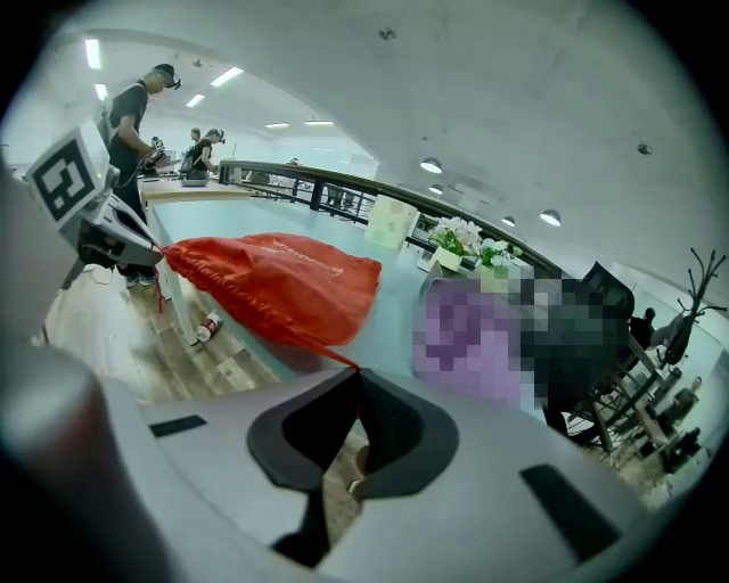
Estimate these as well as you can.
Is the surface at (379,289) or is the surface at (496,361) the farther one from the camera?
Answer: When the surface at (379,289) and the surface at (496,361) are compared by camera distance, the farther is the surface at (379,289).
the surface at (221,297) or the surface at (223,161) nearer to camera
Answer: Of the two, the surface at (221,297) and the surface at (223,161), the one nearest the camera is the surface at (221,297).
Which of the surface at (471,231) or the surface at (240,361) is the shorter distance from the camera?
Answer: Depth-wise, of the surface at (471,231) and the surface at (240,361), the nearer is the surface at (471,231).
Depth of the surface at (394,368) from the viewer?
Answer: From where the picture was taken, the surface at (394,368) is about 17.6 cm away.
